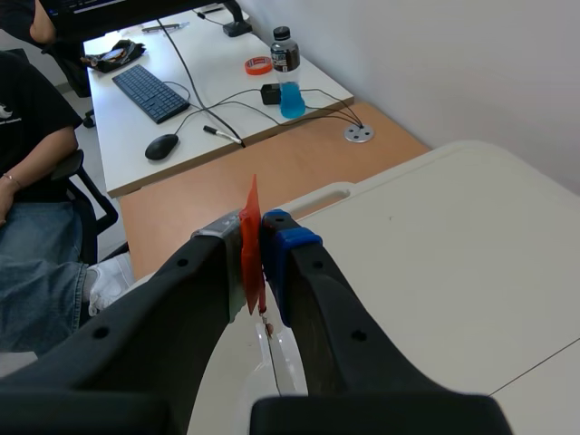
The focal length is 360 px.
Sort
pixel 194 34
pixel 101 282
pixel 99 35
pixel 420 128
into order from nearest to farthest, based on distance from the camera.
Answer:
pixel 420 128 < pixel 101 282 < pixel 99 35 < pixel 194 34

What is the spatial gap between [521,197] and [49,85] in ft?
4.325

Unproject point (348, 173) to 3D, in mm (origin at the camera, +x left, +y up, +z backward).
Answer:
(-122, 95, -809)

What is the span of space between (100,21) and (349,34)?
0.755 meters

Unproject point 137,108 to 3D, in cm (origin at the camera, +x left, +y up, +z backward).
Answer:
(49.4, 33.6, -110.3)

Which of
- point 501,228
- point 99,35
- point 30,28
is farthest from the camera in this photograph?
point 30,28

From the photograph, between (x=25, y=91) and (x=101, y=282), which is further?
(x=25, y=91)

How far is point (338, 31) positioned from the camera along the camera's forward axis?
3.162 feet

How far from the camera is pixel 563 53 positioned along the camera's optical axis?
1.567 feet

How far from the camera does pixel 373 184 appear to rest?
46.7 cm

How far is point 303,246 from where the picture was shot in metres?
0.102

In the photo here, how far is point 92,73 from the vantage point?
1324mm

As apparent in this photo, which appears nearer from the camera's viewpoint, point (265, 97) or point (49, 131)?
point (265, 97)

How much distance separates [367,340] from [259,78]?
1162mm

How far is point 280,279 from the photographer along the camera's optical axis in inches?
4.13

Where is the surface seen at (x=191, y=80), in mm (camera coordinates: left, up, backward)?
(342, 448, -1167)

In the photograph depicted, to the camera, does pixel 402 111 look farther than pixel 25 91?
No

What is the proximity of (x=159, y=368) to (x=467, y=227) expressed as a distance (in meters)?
0.404

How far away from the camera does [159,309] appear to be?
0.073m

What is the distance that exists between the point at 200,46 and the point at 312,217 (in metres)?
1.186

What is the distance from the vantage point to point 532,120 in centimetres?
56.0

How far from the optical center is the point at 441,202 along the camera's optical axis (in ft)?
1.429

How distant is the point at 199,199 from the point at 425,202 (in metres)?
0.532
